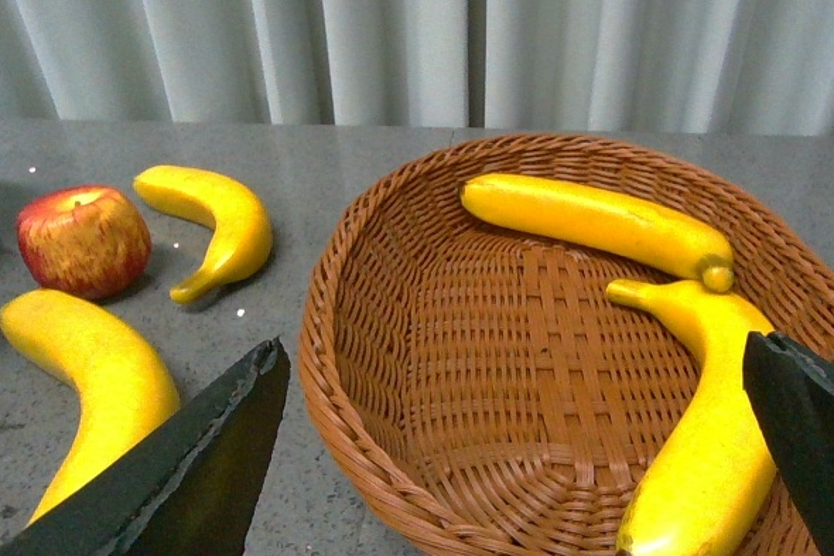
fingertip approach offset of the wicker basket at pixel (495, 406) (metres):
0.117
fingertip approach offset of the short banana at pixel (645, 231) (metres):
0.218
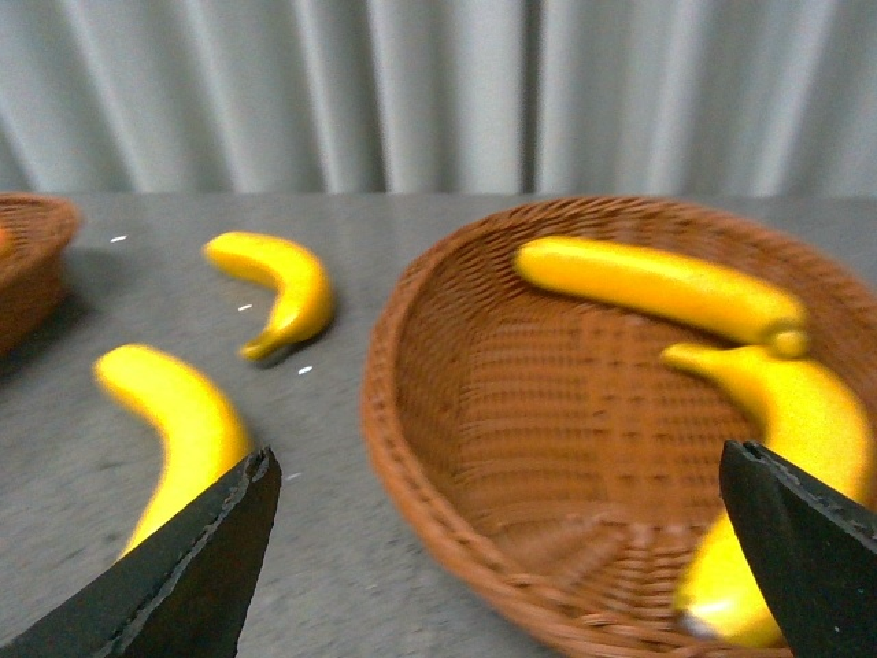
fingertip approach offset of the long yellow banana at pixel (811, 418) (metres):
0.107
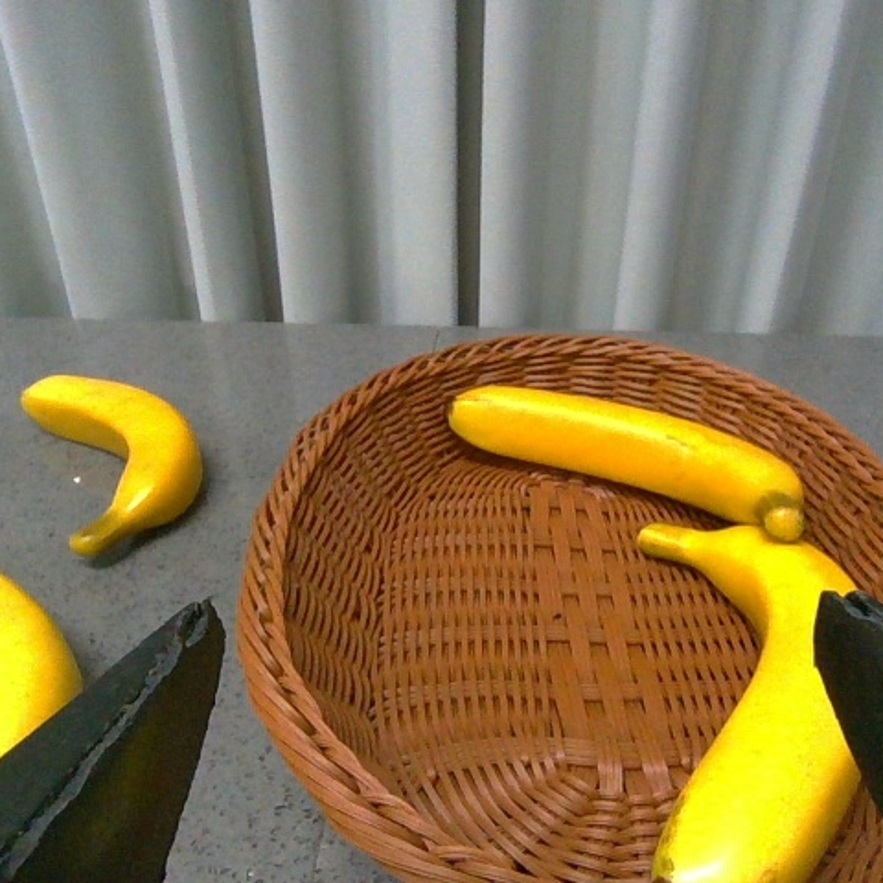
fingertip approach offset of the wicker basket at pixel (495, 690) (metres):
0.116
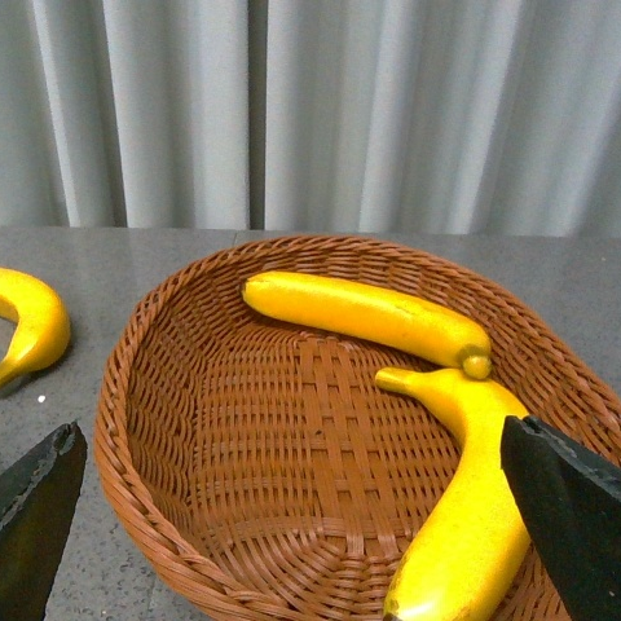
fingertip approach offset of the wicker basket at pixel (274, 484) (metres):
0.117
